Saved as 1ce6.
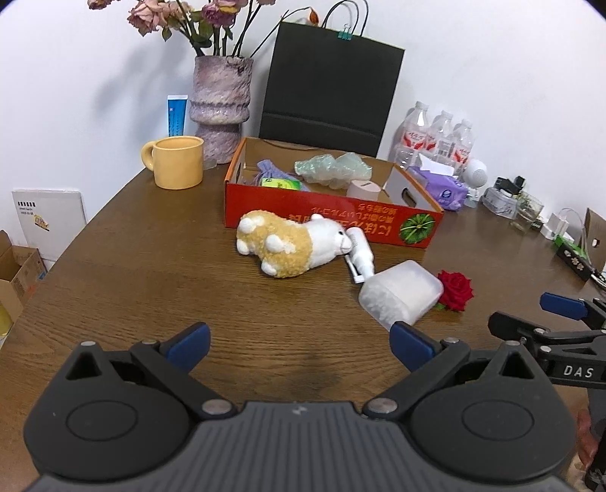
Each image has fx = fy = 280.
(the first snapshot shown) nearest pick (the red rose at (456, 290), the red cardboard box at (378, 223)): The red rose.
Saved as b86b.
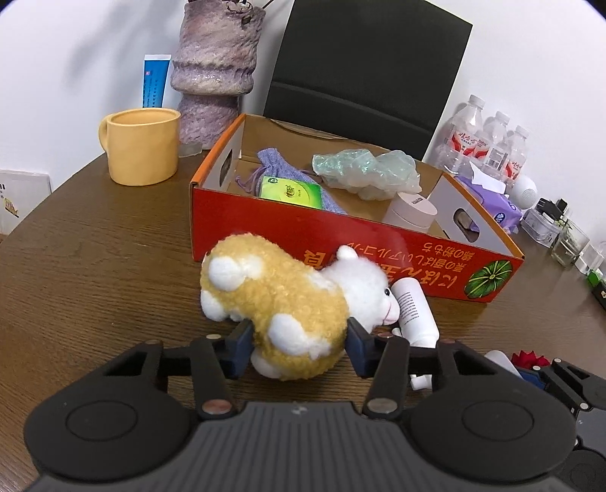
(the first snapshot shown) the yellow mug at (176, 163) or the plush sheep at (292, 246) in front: The plush sheep.
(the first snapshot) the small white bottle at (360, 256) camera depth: 35.3 cm.
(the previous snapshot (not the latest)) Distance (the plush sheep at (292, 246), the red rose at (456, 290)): 21.9 cm.
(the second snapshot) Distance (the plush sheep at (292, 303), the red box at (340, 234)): 8.5 cm.
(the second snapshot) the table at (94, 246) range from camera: 20.3 cm.
